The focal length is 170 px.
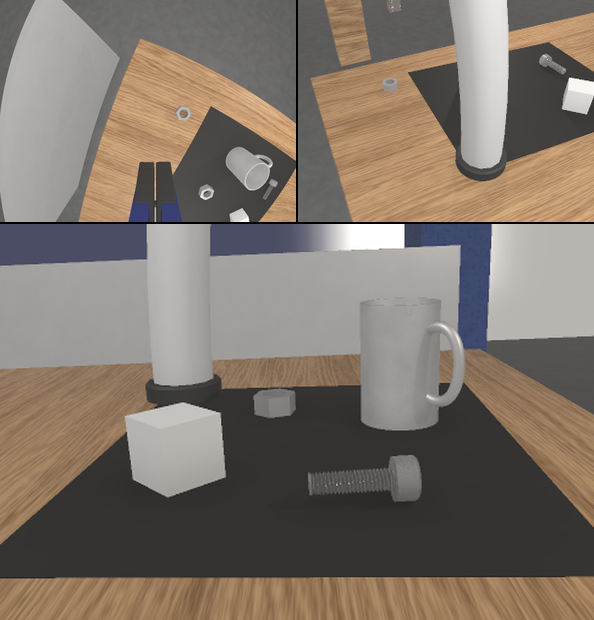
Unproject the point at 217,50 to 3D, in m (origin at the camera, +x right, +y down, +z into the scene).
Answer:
(0.463, -0.416, 1.046)

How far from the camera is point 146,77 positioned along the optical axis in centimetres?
40.2

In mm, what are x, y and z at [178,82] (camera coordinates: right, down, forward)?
(71, -69, 403)

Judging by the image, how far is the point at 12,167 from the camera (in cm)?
30.8

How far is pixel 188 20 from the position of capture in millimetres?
1020

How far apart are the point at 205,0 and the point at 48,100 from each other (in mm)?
1175

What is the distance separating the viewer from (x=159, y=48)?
393 mm

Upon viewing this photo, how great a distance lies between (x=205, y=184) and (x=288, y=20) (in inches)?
62.13

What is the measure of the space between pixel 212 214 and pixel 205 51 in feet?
3.160

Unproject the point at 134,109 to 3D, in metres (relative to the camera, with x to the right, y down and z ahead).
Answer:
(-0.031, -0.004, 0.412)

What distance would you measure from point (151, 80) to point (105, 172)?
272 mm

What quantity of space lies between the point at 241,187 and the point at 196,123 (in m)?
0.266

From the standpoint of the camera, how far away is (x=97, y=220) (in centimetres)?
45.9

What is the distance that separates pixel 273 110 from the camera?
0.409 metres

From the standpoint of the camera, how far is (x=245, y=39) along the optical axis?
40.51 inches

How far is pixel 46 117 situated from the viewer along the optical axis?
0.436 meters

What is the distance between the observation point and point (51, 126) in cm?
48.6
